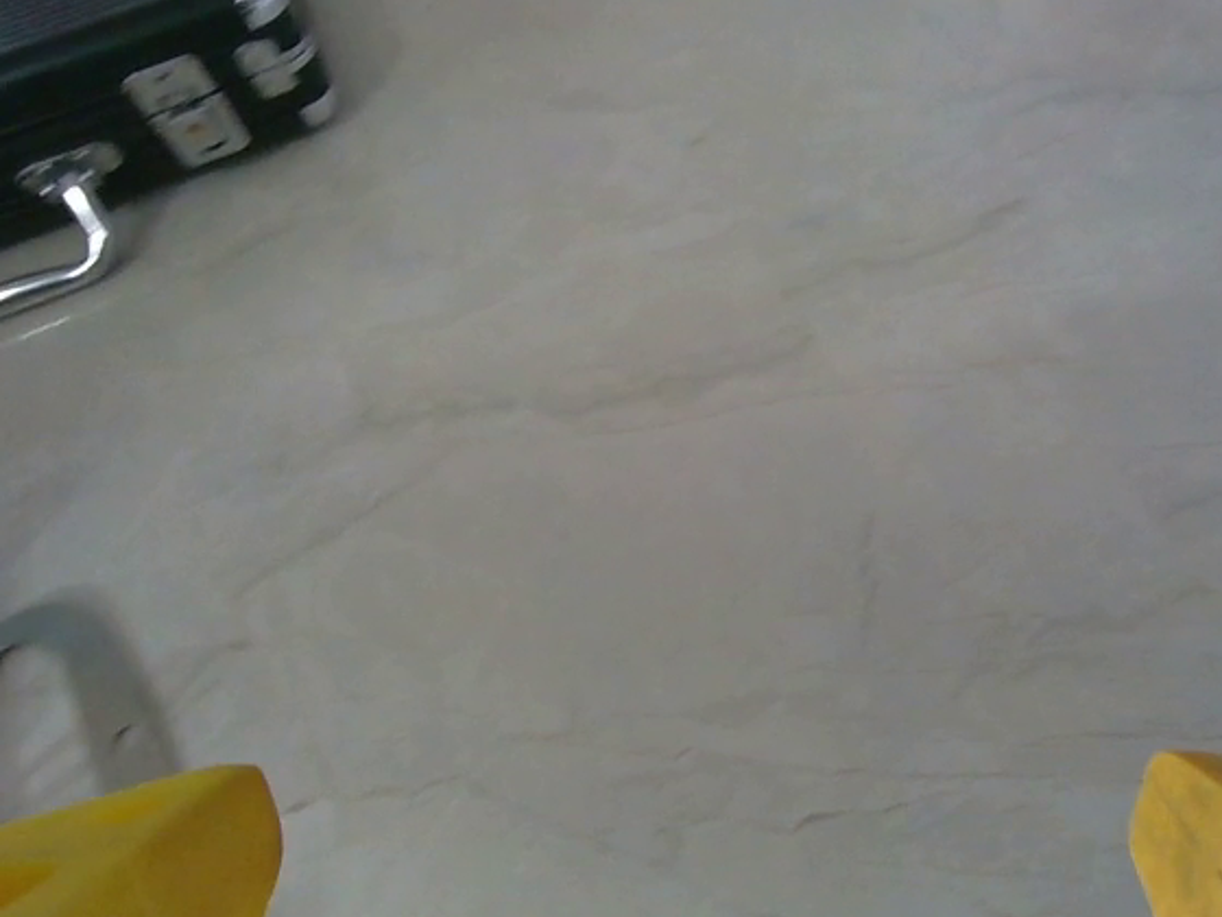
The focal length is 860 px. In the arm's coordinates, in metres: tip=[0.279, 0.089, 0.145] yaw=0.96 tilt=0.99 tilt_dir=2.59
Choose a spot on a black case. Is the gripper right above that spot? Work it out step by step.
Black case: pixel (177, 62)
Where the gripper would land: (753, 905)
Offset right in the picture ≈ -0.198 m
Offset up in the picture ≈ 0.280 m
Picture right, in the arm's axes = (cos(yaw), sin(yaw)) = (cos(0.96), sin(0.96)) = (0.574, 0.819)
Picture up, in the arm's axes = (-sin(yaw), cos(yaw)) = (-0.819, 0.574)
Move = offset right · picture right + offset up · picture up = -0.198 · (0.574, 0.819) + 0.280 · (-0.819, 0.574) = (-0.343, -0.001) m
New position = tip + move = (0.279, 0.089) + (-0.343, -0.001) = (-0.064, 0.088) m
Length of the move = √((-0.343)² + (-0.001)²) = 0.343 m
Lined up (within 0.02 m)? 0.343 ≥ 0.02, so no
